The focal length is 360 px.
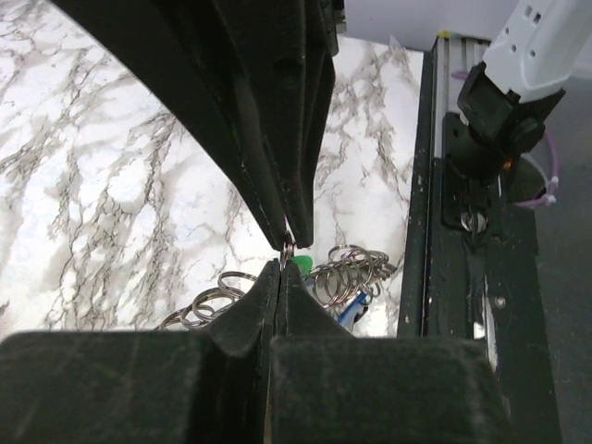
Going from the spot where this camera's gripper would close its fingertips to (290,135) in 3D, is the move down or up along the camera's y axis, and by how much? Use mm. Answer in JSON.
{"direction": "up", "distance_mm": 47}

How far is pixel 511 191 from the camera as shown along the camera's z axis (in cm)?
46.6

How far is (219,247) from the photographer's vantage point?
0.395 m

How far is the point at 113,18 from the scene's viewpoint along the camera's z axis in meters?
0.081

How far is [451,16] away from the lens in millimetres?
607

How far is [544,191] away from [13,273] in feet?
2.055

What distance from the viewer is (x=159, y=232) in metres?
0.399

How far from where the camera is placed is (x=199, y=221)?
409 mm

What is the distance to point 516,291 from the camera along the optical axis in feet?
1.278

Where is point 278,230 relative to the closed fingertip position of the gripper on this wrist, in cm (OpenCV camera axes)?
(-0.2, -1.7, 0.5)

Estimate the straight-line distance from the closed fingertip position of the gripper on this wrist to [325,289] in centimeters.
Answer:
23.3

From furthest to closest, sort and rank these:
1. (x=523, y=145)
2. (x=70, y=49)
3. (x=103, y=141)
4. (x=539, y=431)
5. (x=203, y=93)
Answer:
(x=70, y=49) → (x=103, y=141) → (x=523, y=145) → (x=539, y=431) → (x=203, y=93)

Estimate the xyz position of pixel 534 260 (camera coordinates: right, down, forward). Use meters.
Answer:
(0.271, 0.039, 0.412)

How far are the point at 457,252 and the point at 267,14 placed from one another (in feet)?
1.282

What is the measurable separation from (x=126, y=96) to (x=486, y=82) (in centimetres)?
45.5

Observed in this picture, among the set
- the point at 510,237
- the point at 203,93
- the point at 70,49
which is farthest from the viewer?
the point at 70,49

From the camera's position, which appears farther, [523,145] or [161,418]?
[523,145]

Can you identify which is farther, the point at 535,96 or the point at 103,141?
the point at 103,141

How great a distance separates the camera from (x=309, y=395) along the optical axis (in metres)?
0.030

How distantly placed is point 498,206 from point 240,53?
1.446ft

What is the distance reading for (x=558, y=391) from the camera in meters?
0.340

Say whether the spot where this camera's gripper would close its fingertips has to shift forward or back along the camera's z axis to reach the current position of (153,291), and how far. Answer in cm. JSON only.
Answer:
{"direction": "forward", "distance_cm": 21.4}

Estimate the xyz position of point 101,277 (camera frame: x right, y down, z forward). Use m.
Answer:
(-0.201, 0.053, 0.367)

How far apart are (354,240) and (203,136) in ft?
1.023

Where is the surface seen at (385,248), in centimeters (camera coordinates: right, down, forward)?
(9.8, 2.5, 40.9)

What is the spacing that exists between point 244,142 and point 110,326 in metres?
0.298

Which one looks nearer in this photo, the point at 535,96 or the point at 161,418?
the point at 161,418
